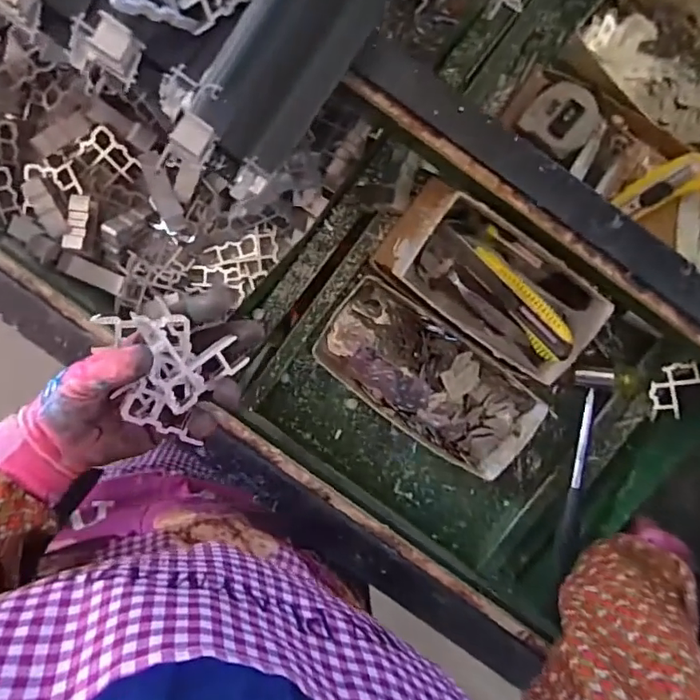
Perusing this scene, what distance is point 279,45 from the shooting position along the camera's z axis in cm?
37.5

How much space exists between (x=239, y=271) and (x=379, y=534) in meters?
0.31

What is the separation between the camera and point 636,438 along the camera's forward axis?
641 mm

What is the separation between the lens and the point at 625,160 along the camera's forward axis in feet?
1.80

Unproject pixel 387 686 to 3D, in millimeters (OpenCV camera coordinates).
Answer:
(15, 147, 244)

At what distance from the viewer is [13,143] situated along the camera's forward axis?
54.2cm

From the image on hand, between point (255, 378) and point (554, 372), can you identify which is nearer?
point (554, 372)

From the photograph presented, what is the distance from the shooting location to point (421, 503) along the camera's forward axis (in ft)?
2.12

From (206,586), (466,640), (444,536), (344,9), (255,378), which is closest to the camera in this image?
(206,586)

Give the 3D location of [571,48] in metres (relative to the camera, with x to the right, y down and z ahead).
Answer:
(0.221, -0.307, 0.551)

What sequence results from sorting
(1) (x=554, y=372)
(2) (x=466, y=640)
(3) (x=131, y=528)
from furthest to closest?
(1) (x=554, y=372), (2) (x=466, y=640), (3) (x=131, y=528)

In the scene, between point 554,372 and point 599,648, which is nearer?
point 599,648

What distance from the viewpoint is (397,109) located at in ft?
1.43

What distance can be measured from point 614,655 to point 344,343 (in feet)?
1.16

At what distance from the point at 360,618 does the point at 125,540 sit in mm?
206

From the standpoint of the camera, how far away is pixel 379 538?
1.555ft

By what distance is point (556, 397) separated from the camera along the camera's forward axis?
0.64 metres

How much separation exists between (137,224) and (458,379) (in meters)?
0.40

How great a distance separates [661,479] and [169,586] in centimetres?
54.2

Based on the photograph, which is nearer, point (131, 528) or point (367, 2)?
point (367, 2)

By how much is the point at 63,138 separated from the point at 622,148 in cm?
58.1

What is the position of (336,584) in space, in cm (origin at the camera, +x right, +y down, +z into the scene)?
(-1.4, 19.0, 44.5)

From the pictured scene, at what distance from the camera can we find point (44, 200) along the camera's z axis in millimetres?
517
